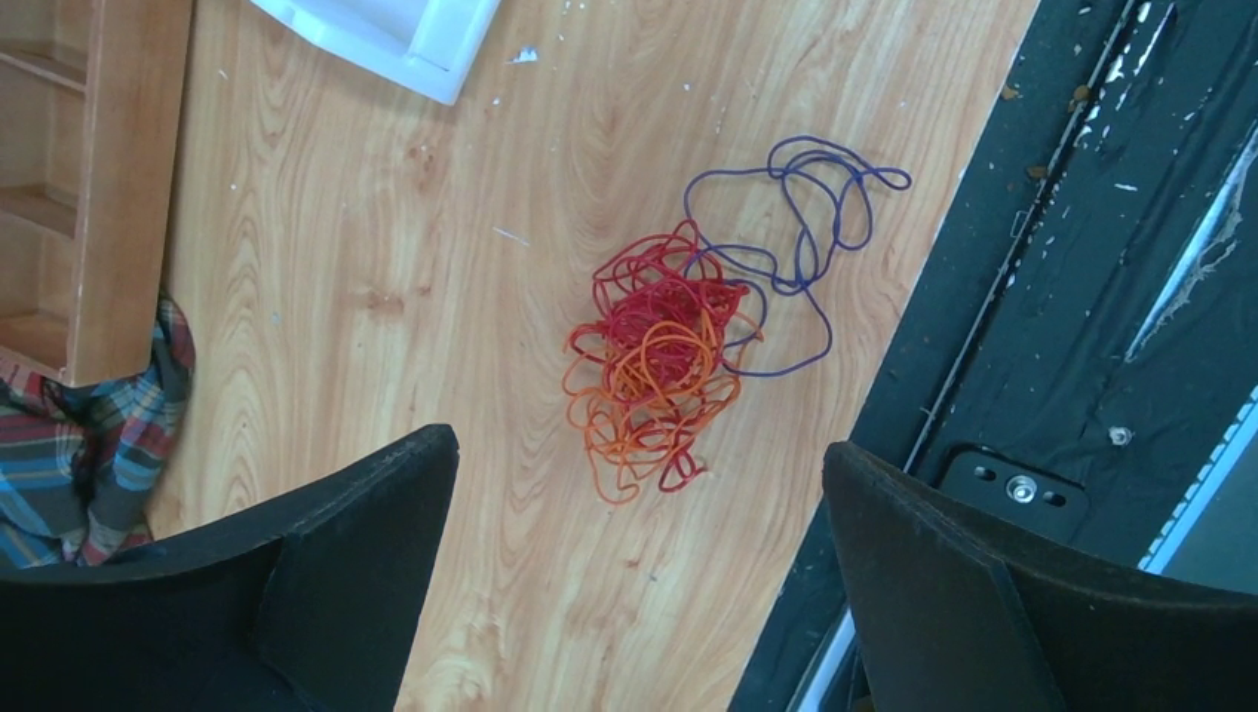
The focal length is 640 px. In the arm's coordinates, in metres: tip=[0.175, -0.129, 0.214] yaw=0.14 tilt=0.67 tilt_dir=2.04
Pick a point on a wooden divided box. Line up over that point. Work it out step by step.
Wooden divided box: at (94, 52)
Going straight down, the gripper lands at: (735, 311)
Error right in the picture ≈ -0.326 m
Error up in the picture ≈ 0.125 m
Picture right, in the arm's axes = (cos(yaw), sin(yaw)) = (cos(0.14), sin(0.14)) = (0.990, 0.140)
Picture up, in the arm's axes = (-sin(yaw), cos(yaw)) = (-0.140, 0.990)
Move = error right × picture right + error up × picture up = -0.326 × (0.990, 0.140) + 0.125 × (-0.140, 0.990) = (-0.340, 0.078) m
Target = tip + move = (0.175, -0.129) + (-0.340, 0.078) = (-0.165, -0.051) m
Distance to move = √((-0.340)² + 0.078²) = 0.349 m
Lined up to begin with (within 0.02 m)? 0.349 ≥ 0.02, so no
